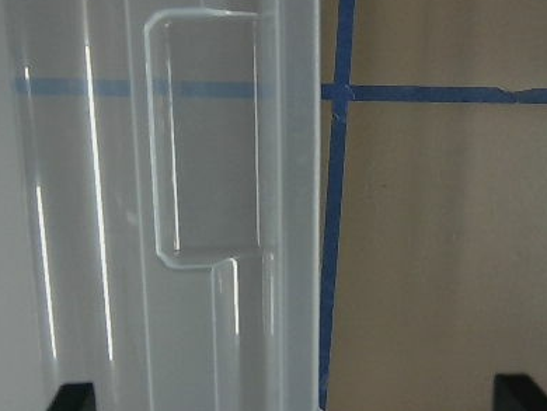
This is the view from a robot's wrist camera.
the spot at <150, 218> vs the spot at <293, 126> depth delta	19 centimeters
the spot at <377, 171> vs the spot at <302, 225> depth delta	20 centimeters
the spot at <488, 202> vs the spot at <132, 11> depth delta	7 centimeters
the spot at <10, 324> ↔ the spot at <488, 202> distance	32 centimeters
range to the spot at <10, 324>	42 centimeters
